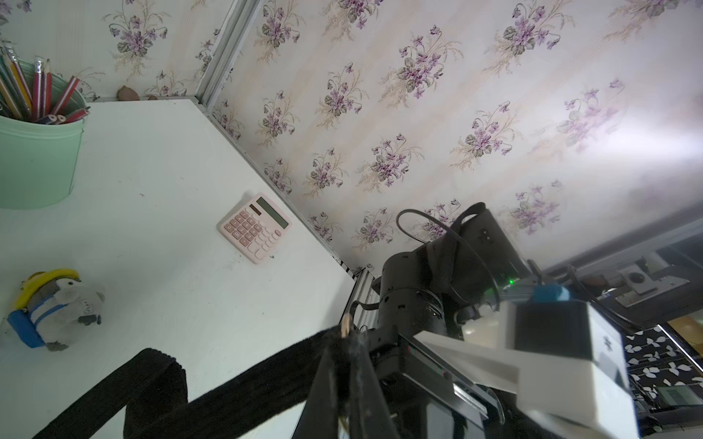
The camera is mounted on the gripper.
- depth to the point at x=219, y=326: 17 inches
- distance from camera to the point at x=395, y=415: 5 inches
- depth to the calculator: 23 inches
